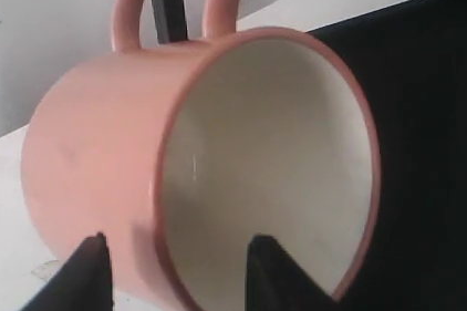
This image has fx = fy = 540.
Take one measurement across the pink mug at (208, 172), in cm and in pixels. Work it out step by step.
True size: about 8.5 cm
Edge pixels: (128, 292), (303, 33)
Size in the image = sqrt((303 - 128)^2 + (292 - 33)^2) = 313 px
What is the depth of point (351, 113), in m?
0.171
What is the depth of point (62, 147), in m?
0.163
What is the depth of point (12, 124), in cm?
70.5
